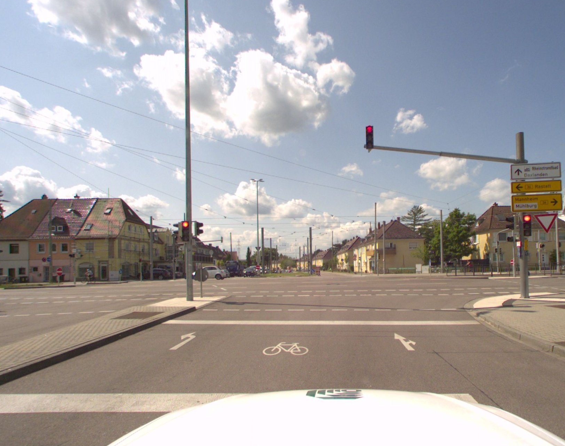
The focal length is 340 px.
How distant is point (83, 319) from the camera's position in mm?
10171

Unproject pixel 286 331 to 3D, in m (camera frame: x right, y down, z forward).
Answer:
(0.12, 2.39, 7.37)

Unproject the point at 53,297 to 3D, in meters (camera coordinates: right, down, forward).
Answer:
(-11.61, 3.92, 19.01)

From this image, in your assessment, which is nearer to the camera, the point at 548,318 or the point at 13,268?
the point at 548,318

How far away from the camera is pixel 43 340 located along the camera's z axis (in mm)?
6654

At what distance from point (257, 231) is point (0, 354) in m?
45.1

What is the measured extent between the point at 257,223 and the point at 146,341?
44.2 m

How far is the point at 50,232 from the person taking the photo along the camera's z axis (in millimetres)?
48876

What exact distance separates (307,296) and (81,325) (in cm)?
831

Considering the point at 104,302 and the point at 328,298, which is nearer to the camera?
the point at 328,298

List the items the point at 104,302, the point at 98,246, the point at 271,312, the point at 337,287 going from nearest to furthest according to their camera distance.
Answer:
the point at 271,312 → the point at 104,302 → the point at 337,287 → the point at 98,246

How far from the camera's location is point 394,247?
196ft

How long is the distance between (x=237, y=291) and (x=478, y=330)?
13068 mm

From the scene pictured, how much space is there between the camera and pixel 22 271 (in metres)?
53.5

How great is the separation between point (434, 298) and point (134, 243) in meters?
52.8

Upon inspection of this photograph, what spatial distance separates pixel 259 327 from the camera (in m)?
8.01

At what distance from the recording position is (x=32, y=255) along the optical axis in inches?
2100

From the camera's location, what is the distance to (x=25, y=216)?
57190 millimetres

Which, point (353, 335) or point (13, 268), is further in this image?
point (13, 268)

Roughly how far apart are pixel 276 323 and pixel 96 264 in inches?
2008

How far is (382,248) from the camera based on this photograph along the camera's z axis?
59.7 m

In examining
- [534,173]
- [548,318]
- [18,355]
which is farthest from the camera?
[534,173]

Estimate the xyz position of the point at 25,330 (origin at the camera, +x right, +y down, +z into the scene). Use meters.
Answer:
(-6.08, 2.61, 8.85)
